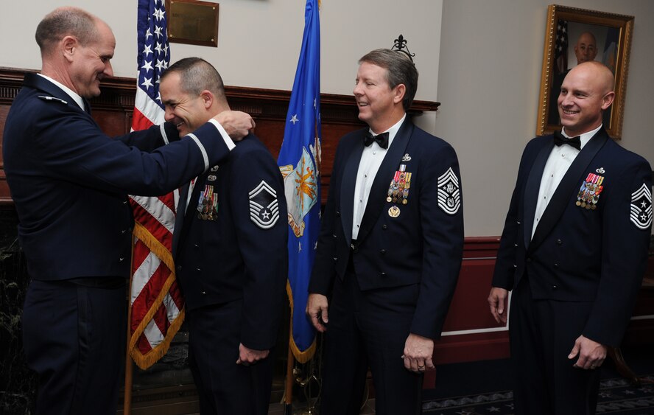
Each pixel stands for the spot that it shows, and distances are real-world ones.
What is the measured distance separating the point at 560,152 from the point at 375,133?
0.73 meters

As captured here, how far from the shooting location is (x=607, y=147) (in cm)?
219

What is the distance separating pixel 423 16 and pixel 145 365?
8.16 feet

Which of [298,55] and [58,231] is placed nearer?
[58,231]

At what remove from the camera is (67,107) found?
1.74m

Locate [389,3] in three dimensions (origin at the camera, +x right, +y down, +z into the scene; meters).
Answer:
(0.37, -1.19, 3.48)

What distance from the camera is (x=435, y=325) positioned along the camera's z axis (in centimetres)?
197

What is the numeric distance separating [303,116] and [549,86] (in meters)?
2.20

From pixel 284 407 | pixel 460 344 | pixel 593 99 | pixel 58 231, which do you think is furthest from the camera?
pixel 460 344

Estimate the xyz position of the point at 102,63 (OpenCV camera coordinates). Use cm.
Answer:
(-71, -45, 188)

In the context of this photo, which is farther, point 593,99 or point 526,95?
point 526,95

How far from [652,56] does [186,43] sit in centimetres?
355

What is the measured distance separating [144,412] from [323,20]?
2355 mm

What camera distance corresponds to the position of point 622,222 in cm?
204

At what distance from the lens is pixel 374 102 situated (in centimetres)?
215

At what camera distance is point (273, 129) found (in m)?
3.28

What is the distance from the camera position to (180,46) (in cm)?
307

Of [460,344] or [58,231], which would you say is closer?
[58,231]

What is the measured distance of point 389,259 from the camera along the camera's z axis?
2.08 m

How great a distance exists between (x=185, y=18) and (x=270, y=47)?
1.55 feet

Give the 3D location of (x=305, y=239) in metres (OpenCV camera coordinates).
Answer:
(-0.10, 0.15, 2.77)

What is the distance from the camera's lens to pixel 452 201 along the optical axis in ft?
6.72

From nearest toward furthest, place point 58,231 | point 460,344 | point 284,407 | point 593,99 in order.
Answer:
point 58,231, point 593,99, point 284,407, point 460,344
